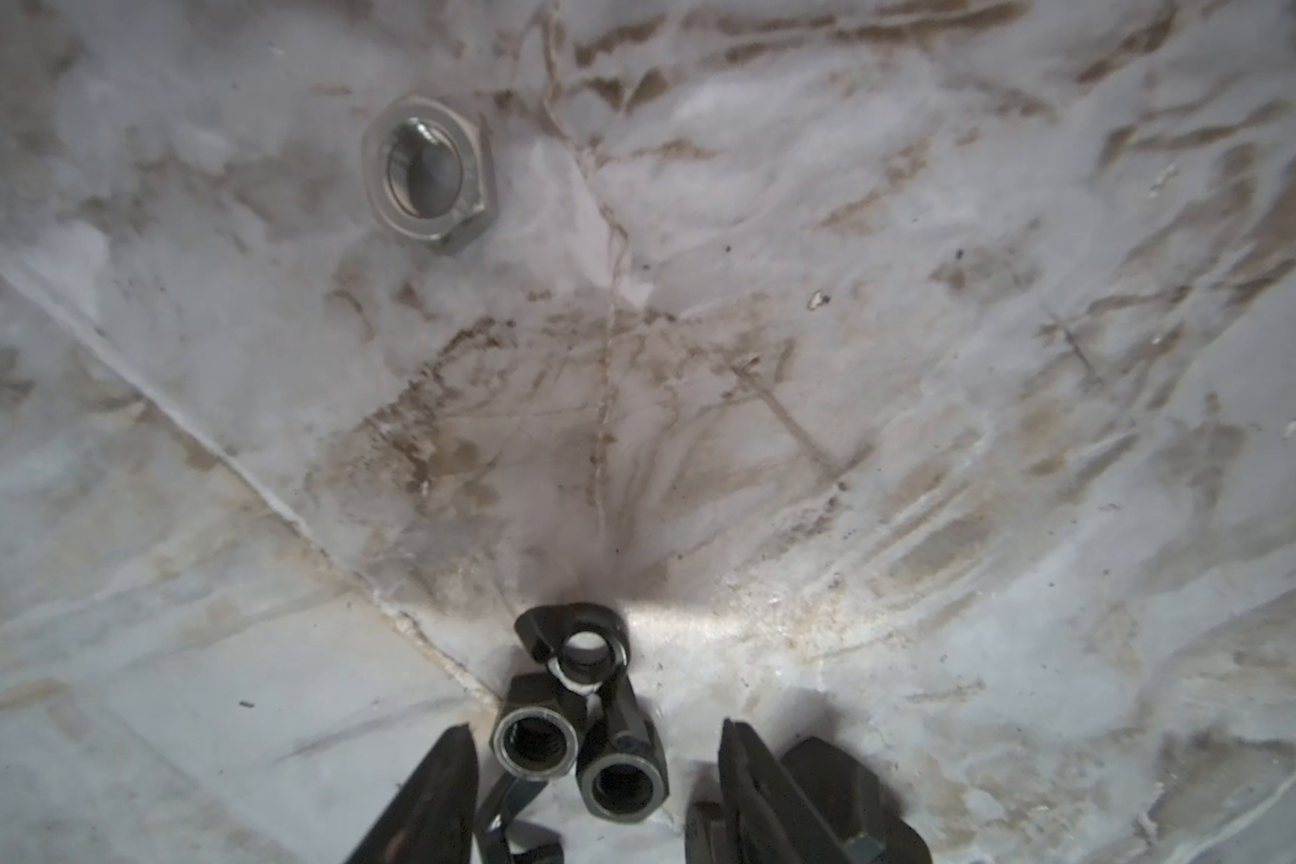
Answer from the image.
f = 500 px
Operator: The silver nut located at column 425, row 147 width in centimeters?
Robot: 2
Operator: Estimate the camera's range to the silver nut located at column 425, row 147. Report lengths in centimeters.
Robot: 9
